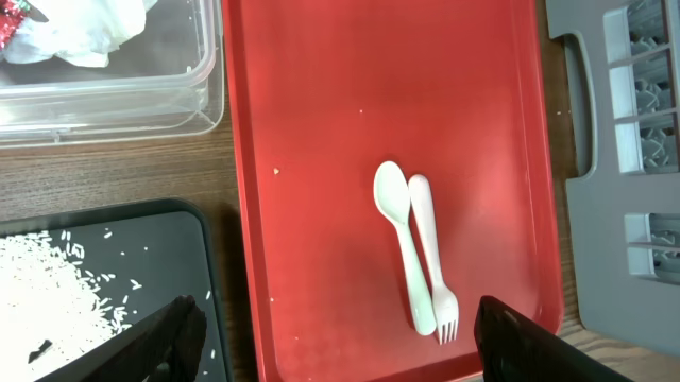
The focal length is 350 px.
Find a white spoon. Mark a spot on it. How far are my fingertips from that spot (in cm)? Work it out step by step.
Where the fingertips would meet: pixel (337, 314), depth ≈ 9.5 cm
White spoon: pixel (390, 187), depth ≈ 29.7 cm
Ahead = object depth - fingertip depth = 29.7 - 9.5 = 20.2 cm
Right of the fingertips ≈ 4.4 cm
Down from the fingertips ≈ -3.8 cm
Distance = sqrt(ahead^2 + right^2 + down^2) = sqrt(20.2^2 + 4.4^2 + (-3.8)^2) = 21.0 cm
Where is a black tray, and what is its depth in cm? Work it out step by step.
Pixel: (162, 226)
Edge pixels: (114, 304), (188, 203)
Span in pixels = sqrt((188 - 114)^2 + (304 - 203)^2) = 125 px
True span ≈ 8.8 cm
Distance = focal length * true span / span in pixels = 350 * 8.8 / 125 = 24.6 cm
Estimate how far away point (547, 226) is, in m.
0.345
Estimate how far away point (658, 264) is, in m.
0.304
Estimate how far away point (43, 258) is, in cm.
23.4
